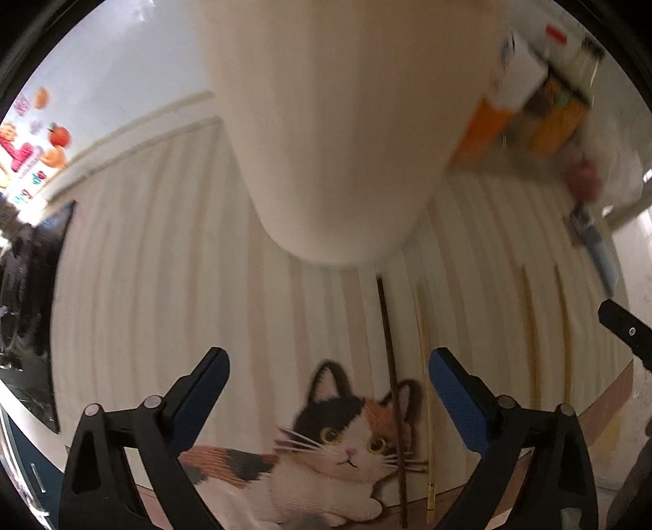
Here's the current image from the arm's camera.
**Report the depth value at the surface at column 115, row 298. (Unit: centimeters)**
20.2

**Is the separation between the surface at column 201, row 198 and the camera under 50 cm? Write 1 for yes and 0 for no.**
1

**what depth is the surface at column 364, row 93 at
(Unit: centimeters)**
6.9

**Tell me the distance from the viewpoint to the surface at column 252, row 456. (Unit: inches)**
6.3

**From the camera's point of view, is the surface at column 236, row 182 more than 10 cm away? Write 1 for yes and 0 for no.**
1

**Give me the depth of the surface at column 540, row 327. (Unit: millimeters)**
194

